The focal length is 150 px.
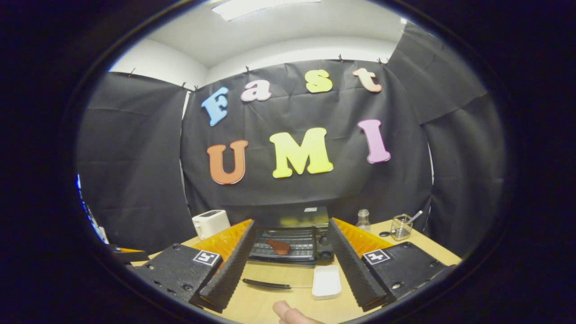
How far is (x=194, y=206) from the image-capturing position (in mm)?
940

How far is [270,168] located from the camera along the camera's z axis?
0.875 metres

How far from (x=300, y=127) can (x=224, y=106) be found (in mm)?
620

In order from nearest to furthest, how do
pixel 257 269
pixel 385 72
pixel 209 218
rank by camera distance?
pixel 257 269 → pixel 209 218 → pixel 385 72

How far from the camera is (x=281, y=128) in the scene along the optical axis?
0.894 m

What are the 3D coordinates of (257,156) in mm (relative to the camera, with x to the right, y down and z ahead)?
(-199, -54, 888)

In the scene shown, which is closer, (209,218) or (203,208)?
(209,218)

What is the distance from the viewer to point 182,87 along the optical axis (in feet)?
2.584

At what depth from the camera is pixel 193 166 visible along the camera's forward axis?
921mm

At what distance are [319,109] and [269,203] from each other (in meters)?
0.741

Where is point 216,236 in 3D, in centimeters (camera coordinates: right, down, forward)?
(-6.2, 7.0, 9.8)

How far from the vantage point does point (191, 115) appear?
3.212ft

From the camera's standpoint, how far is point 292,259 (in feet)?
1.326

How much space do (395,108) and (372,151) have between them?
1.402 feet

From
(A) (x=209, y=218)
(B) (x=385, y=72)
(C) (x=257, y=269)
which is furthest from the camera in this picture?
(B) (x=385, y=72)

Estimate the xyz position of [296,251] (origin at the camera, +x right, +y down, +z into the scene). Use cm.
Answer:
(2.6, 37.7, 46.0)

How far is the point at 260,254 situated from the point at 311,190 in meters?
0.491

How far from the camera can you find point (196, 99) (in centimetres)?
101.4

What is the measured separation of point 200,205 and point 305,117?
3.494ft

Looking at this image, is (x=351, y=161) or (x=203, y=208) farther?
(x=203, y=208)

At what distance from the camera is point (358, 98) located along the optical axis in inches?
31.19

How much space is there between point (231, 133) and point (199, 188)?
20.51 inches

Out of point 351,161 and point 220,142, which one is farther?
point 220,142
